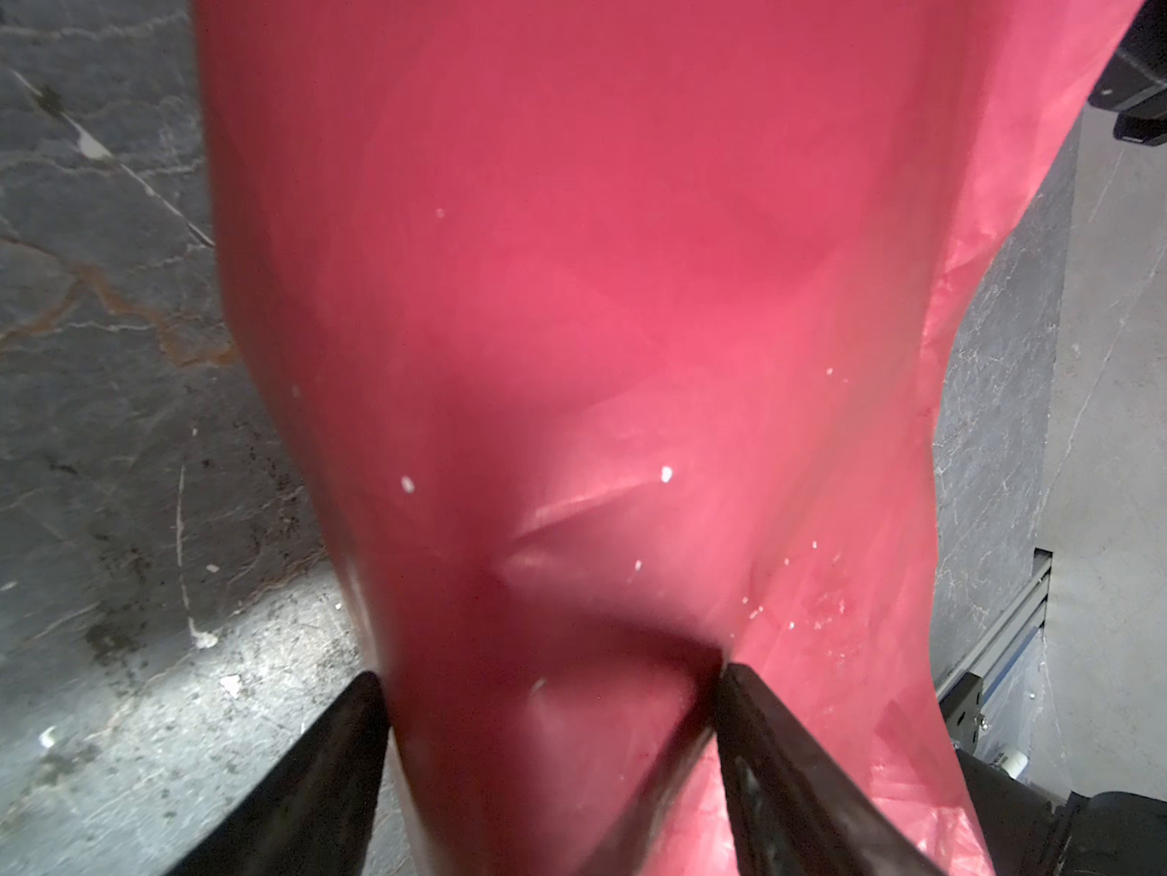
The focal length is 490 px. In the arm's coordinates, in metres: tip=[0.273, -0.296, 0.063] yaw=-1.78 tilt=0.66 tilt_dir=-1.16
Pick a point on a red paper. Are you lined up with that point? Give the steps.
Red paper: at (608, 247)
Spot straight below the gripper: (547, 707)
Gap right in the picture: about -0.014 m (as if seen from straight overhead; perspective puts the point's pixel right of the landing spot)
Gap up in the picture: about 0.072 m
Picture right, in the arm's axes = (cos(yaw), sin(yaw)) = (cos(-1.78), sin(-1.78)) = (-0.208, -0.978)
Picture up, in the arm's axes = (-sin(yaw), cos(yaw)) = (0.978, -0.208)
Move = gap right * picture right + gap up * picture up = -0.014 * (-0.208, -0.978) + 0.072 * (0.978, -0.208) = (0.073, -0.001) m
New position = tip + move = (0.273, -0.296) + (0.073, -0.001) = (0.346, -0.297) m
Length of the move = sqrt(0.073^2 + (-0.001)^2) = 0.073 m
Lined up (within 0.02 m)? 0.073 >= 0.02, so no
